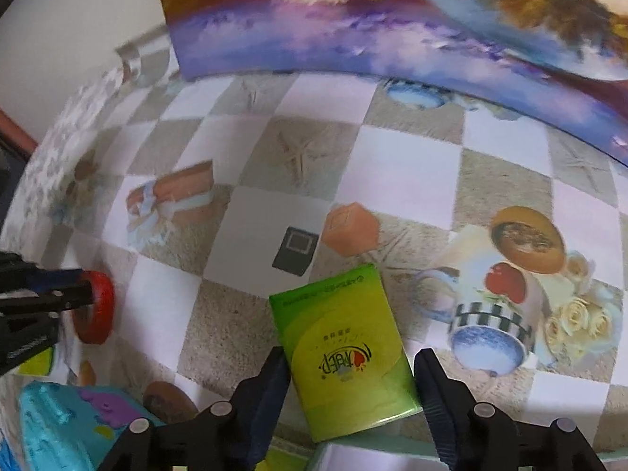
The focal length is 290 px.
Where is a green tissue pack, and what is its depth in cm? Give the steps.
Location: (344, 351)
Opposite edges: (291, 371), (399, 335)
Apparent span = sqrt((399 - 291)^2 + (371 - 335)^2) = 114 px
Actual span ≈ 4.4 cm
Distance from the camera = focal length * actual span / apparent span = 290 * 4.4 / 114 = 11.2 cm
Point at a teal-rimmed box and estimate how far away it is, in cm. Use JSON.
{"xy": [391, 443], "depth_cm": 11.7}
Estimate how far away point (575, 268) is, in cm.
13.8
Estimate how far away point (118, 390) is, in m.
0.146
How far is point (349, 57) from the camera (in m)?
0.174
